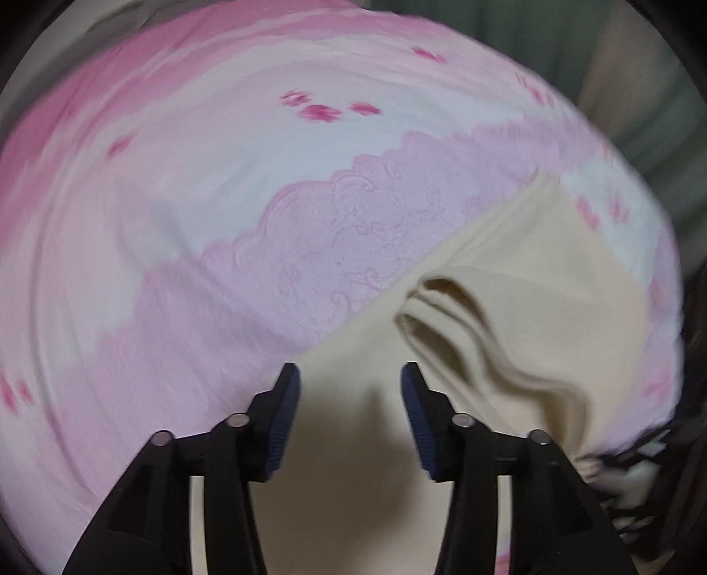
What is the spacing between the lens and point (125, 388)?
16.0cm

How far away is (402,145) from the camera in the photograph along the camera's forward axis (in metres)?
0.239

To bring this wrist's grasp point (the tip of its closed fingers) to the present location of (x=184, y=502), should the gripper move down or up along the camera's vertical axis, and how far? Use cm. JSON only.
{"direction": "down", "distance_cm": 2.4}

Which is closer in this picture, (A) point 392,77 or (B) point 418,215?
(B) point 418,215

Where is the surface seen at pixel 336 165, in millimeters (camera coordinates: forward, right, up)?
(222, -13, 122)

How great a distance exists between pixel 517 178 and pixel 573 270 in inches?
5.68

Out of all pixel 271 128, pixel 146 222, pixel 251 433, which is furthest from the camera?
pixel 271 128

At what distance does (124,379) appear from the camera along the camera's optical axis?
0.161 m

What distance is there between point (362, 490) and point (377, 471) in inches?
0.72

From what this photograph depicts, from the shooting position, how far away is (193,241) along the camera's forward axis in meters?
0.193

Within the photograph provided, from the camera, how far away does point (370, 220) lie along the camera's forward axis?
0.215 metres

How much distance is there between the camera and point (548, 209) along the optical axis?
0.243 meters

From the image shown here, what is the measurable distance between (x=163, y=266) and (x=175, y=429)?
130 millimetres

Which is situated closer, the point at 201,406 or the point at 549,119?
the point at 201,406

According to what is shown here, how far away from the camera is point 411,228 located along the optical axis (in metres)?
0.219

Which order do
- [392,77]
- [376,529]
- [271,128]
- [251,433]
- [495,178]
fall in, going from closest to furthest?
[251,433], [376,529], [271,128], [495,178], [392,77]

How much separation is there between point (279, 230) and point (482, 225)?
18.4 cm

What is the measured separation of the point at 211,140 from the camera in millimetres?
227

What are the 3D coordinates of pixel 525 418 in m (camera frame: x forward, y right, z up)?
(0.168, 0.139, -0.093)

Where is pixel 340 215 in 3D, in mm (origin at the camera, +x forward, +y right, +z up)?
(212, -7, 69)

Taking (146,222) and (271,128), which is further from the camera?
(271,128)

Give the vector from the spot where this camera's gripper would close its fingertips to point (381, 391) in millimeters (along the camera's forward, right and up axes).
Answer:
(49, 22, -27)

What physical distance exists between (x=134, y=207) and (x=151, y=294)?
0.325 feet

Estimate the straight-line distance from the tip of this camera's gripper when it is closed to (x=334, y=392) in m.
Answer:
0.053

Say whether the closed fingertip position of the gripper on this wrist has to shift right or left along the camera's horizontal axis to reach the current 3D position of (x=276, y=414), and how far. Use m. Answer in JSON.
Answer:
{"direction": "left", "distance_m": 0.023}

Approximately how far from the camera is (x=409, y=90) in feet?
0.962

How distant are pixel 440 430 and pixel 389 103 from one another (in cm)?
34.3
